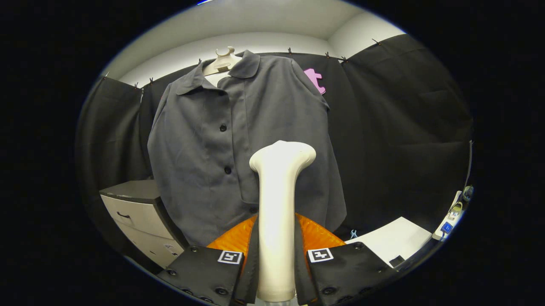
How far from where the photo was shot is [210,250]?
6.3 centimetres

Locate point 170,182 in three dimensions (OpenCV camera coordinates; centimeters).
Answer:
(-26.0, 6.9, 26.6)

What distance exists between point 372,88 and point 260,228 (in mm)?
1298

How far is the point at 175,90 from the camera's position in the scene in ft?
0.925

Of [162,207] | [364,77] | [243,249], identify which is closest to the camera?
[243,249]

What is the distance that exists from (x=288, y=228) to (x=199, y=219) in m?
0.283

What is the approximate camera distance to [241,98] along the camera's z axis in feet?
0.963

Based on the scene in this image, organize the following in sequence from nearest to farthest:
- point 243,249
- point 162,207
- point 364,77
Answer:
point 243,249 < point 162,207 < point 364,77

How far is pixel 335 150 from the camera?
996mm

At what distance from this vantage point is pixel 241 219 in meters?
0.296

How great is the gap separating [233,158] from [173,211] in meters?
0.230

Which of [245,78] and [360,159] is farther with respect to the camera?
[360,159]

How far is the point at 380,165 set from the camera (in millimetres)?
848

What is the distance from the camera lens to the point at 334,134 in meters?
0.991

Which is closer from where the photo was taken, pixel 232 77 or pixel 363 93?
pixel 232 77

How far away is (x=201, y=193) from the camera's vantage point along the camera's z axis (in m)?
0.280

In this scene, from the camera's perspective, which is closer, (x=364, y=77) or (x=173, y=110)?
(x=173, y=110)

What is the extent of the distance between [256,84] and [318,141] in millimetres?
220

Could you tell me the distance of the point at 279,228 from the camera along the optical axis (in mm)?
101

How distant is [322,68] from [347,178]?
1.148 metres

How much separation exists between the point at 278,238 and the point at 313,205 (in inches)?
8.06

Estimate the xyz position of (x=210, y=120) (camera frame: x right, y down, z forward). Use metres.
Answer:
(-0.148, -0.100, 0.283)

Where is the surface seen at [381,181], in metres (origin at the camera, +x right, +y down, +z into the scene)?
(0.810, 0.200, 0.836)
